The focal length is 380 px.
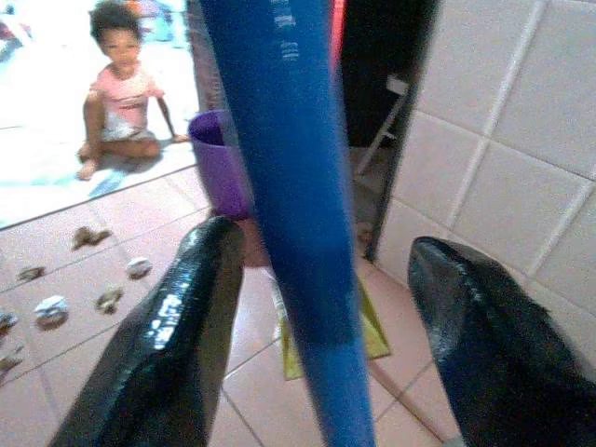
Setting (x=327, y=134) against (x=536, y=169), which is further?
(x=536, y=169)

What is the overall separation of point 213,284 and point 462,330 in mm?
48

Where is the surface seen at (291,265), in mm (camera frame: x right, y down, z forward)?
(-2, 10, 88)

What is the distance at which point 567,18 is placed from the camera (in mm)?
614

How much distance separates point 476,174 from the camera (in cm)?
82.6

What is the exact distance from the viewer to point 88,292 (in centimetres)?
96.1

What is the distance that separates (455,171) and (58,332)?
99.8cm

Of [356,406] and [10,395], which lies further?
[10,395]

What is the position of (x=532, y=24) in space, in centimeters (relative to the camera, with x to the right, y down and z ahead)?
(40.2, -34.6, 65.0)

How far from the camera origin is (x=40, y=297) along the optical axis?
937mm

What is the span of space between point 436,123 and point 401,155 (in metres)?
0.123

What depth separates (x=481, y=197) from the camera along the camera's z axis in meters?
0.836

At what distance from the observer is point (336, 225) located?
0.084 meters

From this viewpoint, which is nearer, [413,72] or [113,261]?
[413,72]

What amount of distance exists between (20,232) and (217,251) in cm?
129.1

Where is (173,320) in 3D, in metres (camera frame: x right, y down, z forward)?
(-0.021, 0.016, 0.061)

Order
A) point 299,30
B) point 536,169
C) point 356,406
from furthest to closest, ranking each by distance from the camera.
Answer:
point 536,169
point 356,406
point 299,30

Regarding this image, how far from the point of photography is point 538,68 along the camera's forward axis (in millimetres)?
666

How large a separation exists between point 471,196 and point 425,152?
0.150 m

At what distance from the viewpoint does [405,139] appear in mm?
925

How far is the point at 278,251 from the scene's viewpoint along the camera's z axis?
0.087 m

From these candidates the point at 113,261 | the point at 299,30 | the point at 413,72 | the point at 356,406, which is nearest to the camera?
the point at 299,30

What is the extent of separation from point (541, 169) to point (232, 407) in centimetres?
79.6
